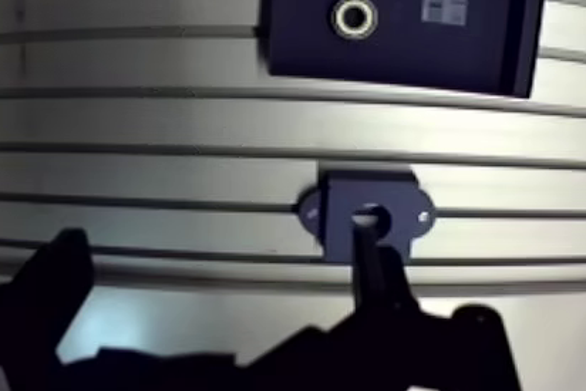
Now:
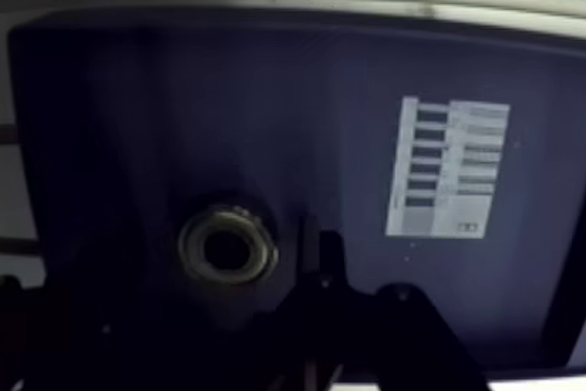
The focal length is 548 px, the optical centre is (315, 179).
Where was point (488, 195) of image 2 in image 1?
[465, 4]
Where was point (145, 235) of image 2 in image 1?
[313, 15]
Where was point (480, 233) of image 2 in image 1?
[462, 23]
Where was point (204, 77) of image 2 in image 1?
out of view
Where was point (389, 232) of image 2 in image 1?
[423, 19]
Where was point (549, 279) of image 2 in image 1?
[498, 52]
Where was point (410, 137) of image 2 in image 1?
out of view
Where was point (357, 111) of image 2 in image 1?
out of view
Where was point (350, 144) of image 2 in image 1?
out of view
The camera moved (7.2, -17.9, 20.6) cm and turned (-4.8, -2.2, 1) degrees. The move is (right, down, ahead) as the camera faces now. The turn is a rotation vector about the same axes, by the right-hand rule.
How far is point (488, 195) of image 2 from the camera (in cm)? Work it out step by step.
Match in image 1: (465, 4)
Lens distortion: too large to triangulate
Depth ≈ 18.2 cm
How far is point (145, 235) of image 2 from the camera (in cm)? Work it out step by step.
Match in image 1: (313, 15)
Lens distortion: too large to triangulate
Depth ≈ 18.8 cm
